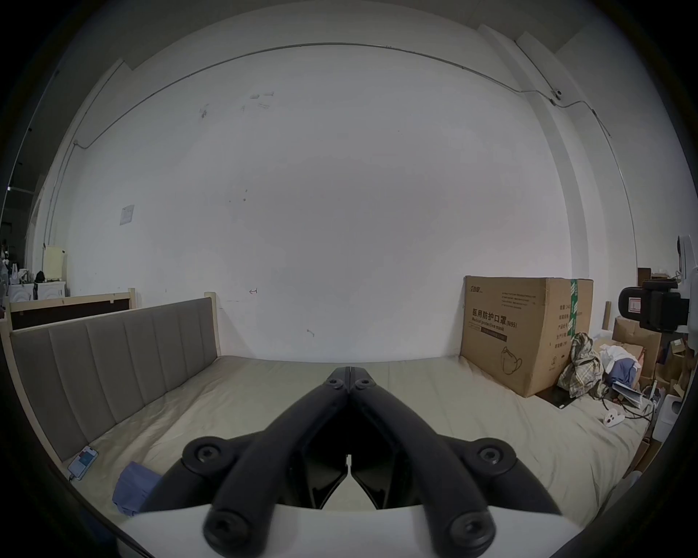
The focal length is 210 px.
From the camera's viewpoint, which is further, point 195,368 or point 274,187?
point 274,187

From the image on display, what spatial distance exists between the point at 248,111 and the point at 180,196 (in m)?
0.786

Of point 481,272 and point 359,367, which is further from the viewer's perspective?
point 481,272

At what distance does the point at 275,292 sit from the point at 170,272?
804 mm

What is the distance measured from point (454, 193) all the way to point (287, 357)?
143.2cm

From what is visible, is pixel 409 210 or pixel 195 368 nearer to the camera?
pixel 195 368

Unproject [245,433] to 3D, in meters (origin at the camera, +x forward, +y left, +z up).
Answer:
(0.461, 0.318, -0.469)

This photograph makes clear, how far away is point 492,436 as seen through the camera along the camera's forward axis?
1.333ft

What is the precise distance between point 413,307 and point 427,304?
92 mm

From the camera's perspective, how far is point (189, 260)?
41.69 inches

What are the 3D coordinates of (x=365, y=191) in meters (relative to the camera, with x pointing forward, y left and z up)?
(1.111, -0.091, 0.503)

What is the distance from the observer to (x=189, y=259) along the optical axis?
1.058 meters

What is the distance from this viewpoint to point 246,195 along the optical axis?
1080 mm

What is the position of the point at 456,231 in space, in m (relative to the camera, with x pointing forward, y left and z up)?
(1.136, -0.653, 0.296)

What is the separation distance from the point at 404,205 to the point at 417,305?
0.586 meters

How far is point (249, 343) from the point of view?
1.097 m

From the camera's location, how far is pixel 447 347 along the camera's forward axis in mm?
1150

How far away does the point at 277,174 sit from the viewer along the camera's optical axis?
42.78 inches

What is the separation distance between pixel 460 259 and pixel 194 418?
59.16 inches

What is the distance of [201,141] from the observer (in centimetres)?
103.5

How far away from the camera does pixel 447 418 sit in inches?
21.68
